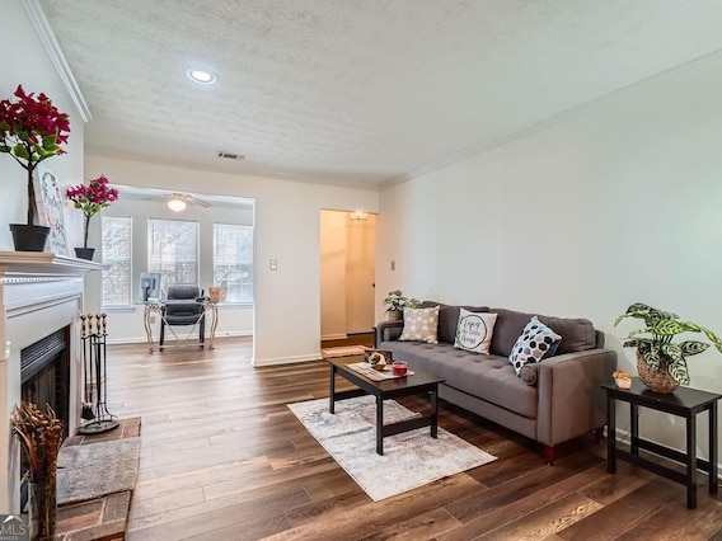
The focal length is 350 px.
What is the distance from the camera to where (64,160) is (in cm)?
250

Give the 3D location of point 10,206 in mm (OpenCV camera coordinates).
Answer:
(-1650, -303, 1630)

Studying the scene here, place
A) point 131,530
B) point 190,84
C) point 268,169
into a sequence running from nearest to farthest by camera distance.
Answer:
point 131,530
point 190,84
point 268,169

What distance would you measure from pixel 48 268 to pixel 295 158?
2926mm

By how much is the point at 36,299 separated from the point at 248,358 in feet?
11.6

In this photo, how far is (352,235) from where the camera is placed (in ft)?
23.3

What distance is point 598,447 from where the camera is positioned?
2.63 meters

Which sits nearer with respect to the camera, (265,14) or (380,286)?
(265,14)

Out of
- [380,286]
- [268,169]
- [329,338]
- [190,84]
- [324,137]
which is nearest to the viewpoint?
[190,84]

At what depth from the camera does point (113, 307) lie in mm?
6033

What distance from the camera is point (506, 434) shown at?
2792mm

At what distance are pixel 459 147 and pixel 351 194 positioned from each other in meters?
1.93

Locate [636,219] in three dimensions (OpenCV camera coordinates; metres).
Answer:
(2.04, -0.38, 2.66)

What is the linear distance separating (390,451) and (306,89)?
8.78 ft

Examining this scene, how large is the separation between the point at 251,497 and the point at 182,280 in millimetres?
5561

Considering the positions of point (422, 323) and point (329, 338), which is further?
point (329, 338)

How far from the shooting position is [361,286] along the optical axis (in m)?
7.19

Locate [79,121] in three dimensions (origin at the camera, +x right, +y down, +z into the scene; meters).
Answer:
(-2.30, -1.22, 2.84)

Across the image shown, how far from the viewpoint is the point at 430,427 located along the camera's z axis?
279cm

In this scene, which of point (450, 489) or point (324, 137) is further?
point (324, 137)

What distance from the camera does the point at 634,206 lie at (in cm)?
267

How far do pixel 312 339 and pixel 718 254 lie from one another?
4.24m

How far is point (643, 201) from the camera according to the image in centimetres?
262
